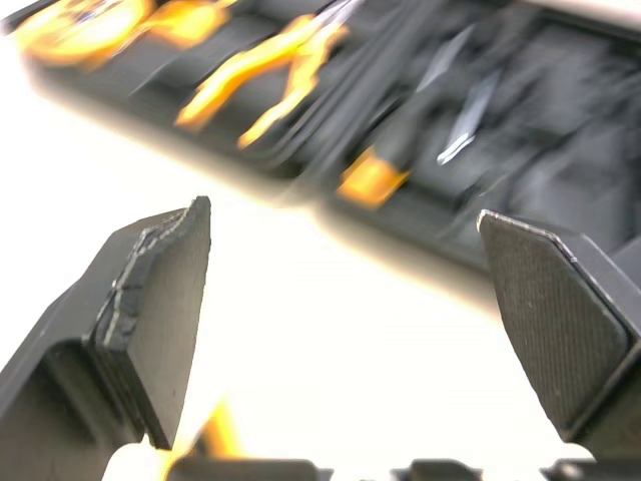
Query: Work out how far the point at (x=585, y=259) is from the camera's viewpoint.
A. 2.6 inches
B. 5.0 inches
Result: A
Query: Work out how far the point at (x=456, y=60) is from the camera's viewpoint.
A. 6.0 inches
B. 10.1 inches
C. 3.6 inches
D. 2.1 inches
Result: B
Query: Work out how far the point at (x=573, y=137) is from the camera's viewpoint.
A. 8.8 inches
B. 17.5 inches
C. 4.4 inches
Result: A
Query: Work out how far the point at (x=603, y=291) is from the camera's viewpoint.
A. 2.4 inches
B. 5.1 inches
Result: A
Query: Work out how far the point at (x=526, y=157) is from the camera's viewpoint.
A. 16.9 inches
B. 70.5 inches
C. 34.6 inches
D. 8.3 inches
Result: D
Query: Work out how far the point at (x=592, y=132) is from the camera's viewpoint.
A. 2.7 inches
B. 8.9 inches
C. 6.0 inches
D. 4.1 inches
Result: B
